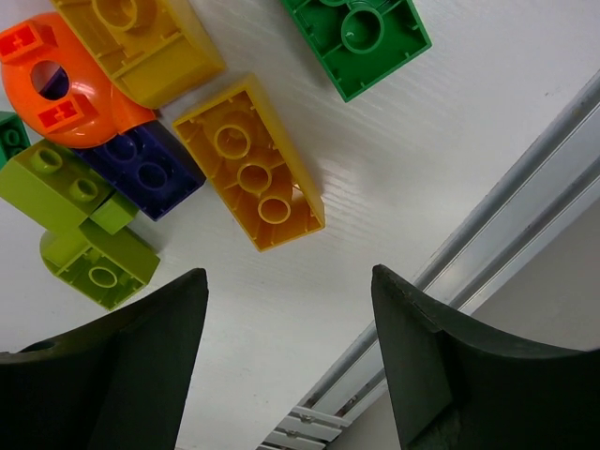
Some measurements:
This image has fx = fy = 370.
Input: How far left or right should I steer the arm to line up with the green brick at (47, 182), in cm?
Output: 9 centimeters left
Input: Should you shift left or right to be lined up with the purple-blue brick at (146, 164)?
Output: left
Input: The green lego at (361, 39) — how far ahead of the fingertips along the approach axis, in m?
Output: 0.04 meters
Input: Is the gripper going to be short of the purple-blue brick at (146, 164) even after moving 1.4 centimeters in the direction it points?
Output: yes
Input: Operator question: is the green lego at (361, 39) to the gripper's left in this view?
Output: no
